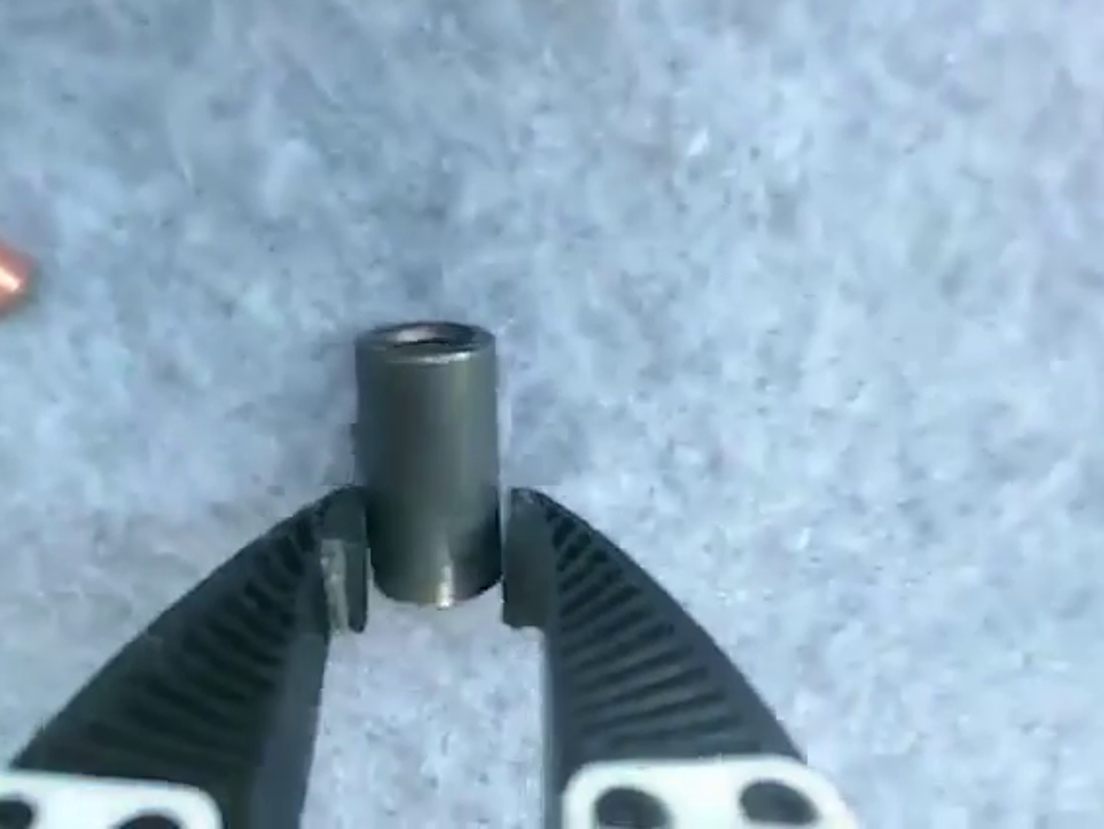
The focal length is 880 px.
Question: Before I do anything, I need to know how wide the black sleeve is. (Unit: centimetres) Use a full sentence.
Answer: The black sleeve has a width of 1.8cm.

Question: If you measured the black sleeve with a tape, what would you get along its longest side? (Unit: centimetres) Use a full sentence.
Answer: Physically, the black sleeve is about 3.7cm in length.

